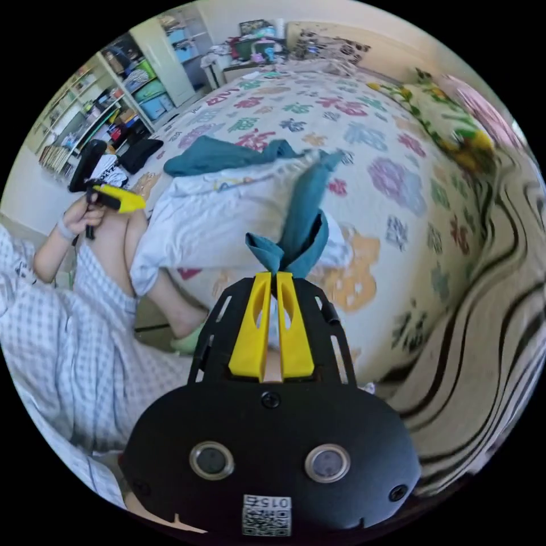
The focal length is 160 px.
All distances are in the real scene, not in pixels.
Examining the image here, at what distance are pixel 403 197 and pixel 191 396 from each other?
447mm

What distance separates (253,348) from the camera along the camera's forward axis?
6.7 centimetres

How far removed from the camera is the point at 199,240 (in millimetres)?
303

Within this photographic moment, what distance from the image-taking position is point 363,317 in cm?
24.0

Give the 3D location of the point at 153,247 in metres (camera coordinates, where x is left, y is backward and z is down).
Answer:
(0.264, -0.292, -0.066)

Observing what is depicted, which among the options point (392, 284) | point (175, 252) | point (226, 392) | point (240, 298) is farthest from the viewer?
point (175, 252)

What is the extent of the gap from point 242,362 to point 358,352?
0.250m

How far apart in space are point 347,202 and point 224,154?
329 millimetres

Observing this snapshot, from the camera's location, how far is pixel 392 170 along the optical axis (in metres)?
0.276

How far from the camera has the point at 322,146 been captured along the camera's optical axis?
30.6cm

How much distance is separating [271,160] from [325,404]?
41.1cm

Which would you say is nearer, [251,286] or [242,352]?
[242,352]

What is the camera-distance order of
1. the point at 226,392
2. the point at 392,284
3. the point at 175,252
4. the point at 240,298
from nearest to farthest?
the point at 226,392 → the point at 240,298 → the point at 392,284 → the point at 175,252

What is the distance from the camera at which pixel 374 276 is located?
0.816ft

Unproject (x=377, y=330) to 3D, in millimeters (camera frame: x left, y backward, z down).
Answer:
(-178, -234, 90)

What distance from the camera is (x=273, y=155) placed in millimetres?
306

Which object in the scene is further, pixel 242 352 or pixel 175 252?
pixel 175 252

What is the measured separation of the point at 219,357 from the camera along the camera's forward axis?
0.063 meters

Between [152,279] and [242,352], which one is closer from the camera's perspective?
[242,352]

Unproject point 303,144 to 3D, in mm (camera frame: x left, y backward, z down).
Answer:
(-75, -314, -331)

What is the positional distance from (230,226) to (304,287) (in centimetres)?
24.8

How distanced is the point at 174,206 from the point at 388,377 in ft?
1.929

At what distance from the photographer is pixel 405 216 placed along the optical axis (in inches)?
10.12
